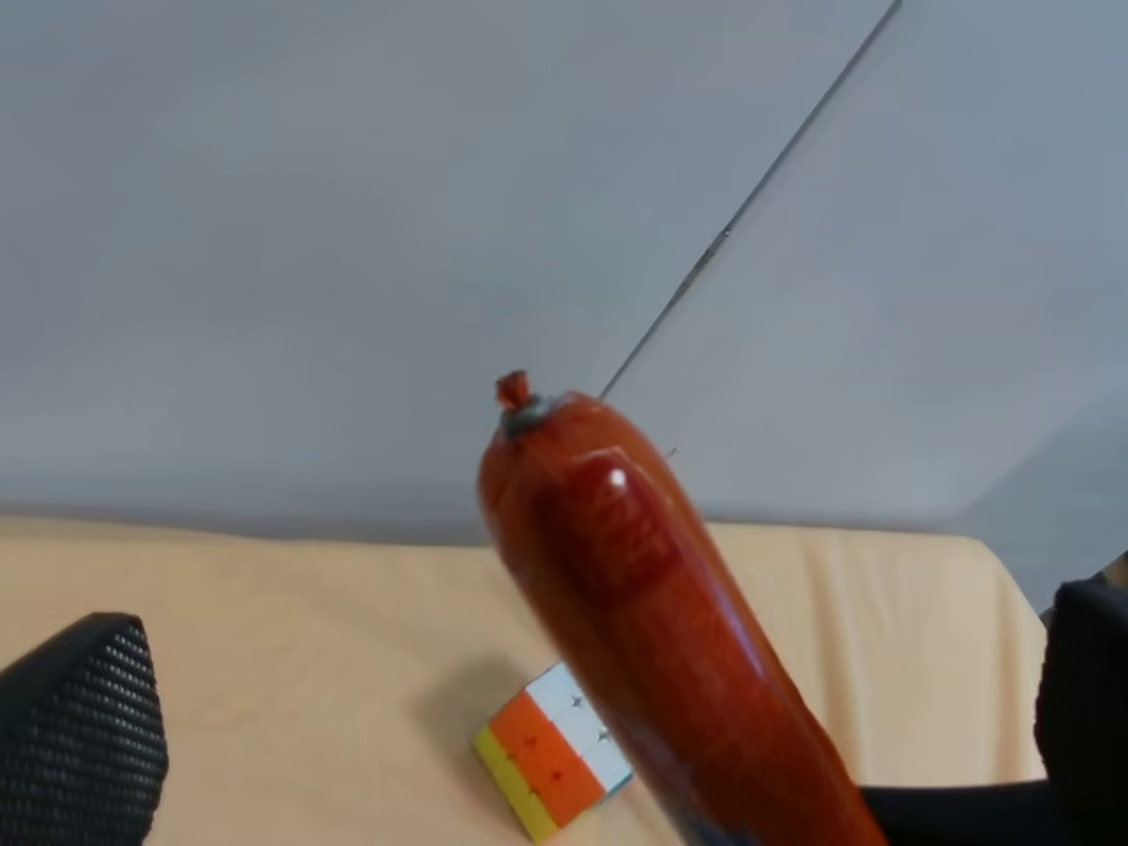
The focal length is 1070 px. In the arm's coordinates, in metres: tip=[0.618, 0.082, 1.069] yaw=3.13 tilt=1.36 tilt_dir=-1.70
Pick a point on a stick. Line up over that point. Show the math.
Stick: pixel (651, 598)
Going straight down, the gripper lands: below the picture
Error right in the picture ≈ 0.013 m
Error up in the picture ≈ 0.023 m
Picture right, in the arm's axes = (cos(yaw), sin(yaw)) = (cos(3.13), sin(3.13)) = (-1.000, 0.012)
Picture up, in the arm's axes = (-sin(yaw), cos(yaw)) = (-0.012, -1.000)
Move = error right × picture right + error up × picture up = 0.013 × (-1.000, 0.012) + 0.023 × (-0.012, -1.000) = (-0.013, -0.023) m
New position = tip + move = (0.618, 0.082) + (-0.013, -0.023) = (0.605, 0.059) m
Distance to move = √((-0.013)² + (-0.023)²) = 0.026 m
Lined up already (within 0.02 m)? 0.026 ≥ 0.02, so no
